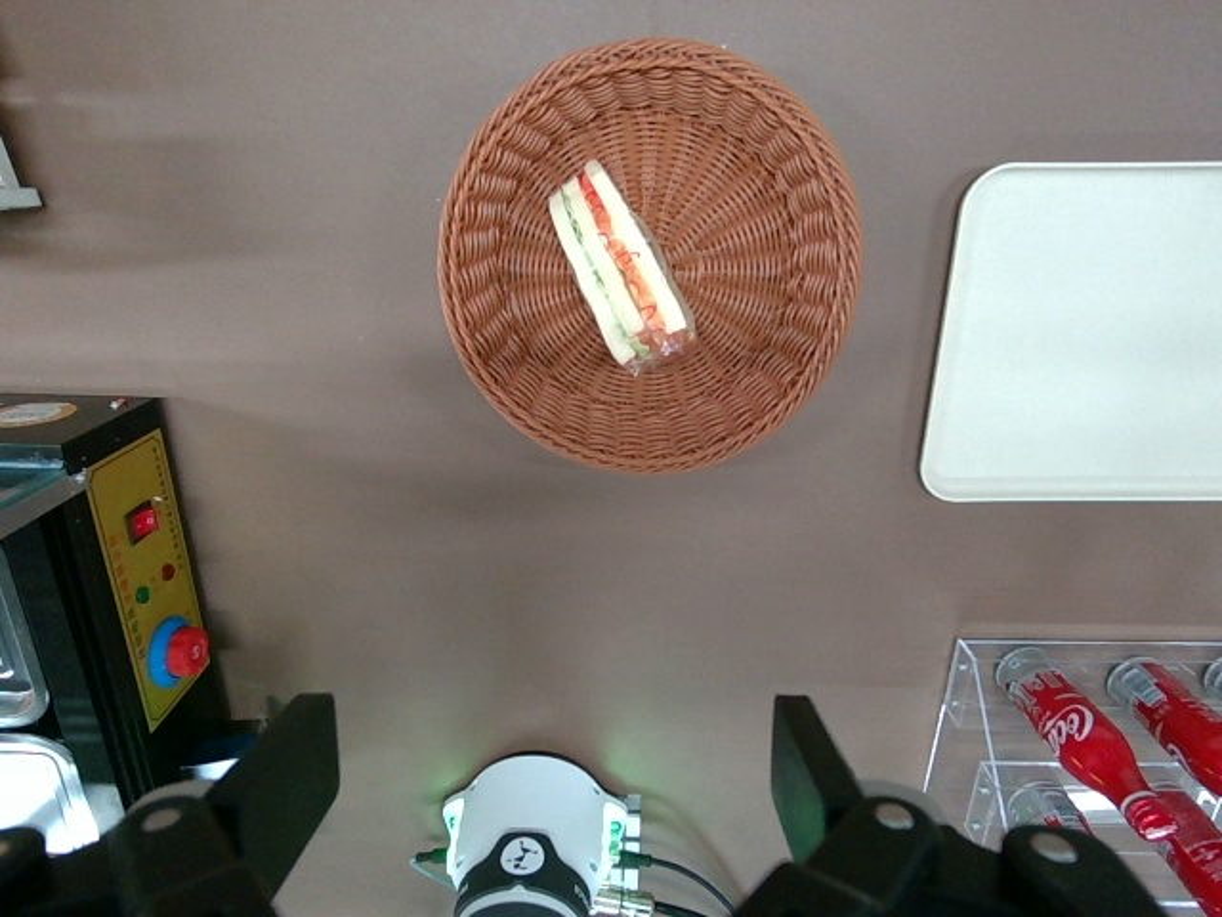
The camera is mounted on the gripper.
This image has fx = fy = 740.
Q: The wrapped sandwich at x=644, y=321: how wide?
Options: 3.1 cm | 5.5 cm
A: 5.5 cm
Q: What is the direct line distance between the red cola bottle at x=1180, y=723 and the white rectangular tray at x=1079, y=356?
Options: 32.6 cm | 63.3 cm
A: 32.6 cm
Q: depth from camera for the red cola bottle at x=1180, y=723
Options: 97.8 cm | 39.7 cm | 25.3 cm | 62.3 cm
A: 62.3 cm
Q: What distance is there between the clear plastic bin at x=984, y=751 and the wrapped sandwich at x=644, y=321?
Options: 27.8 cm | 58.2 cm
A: 58.2 cm
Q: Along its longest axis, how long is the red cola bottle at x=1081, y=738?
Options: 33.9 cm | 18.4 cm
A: 18.4 cm
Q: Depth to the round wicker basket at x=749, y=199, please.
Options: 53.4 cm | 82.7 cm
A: 53.4 cm
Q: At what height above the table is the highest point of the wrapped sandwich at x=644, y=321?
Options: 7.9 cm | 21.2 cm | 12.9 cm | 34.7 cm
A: 12.9 cm
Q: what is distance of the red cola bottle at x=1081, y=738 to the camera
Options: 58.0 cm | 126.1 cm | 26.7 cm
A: 58.0 cm
